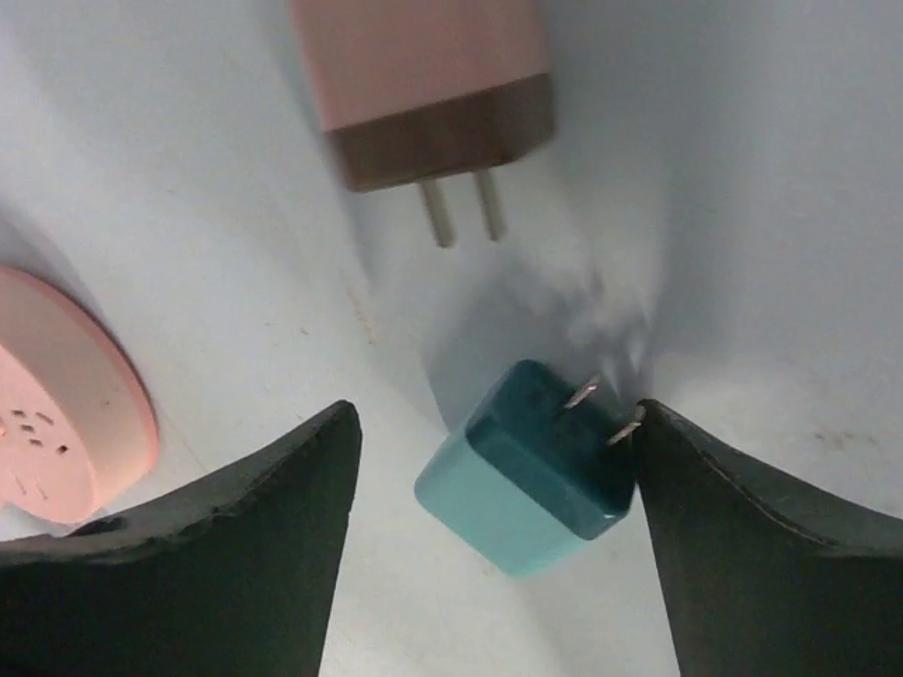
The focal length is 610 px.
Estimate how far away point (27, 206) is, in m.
0.201
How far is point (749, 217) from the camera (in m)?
0.121
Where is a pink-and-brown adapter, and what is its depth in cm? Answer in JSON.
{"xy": [438, 85], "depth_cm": 10.2}
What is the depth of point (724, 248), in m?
0.125
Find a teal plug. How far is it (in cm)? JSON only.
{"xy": [524, 471], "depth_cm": 13.5}
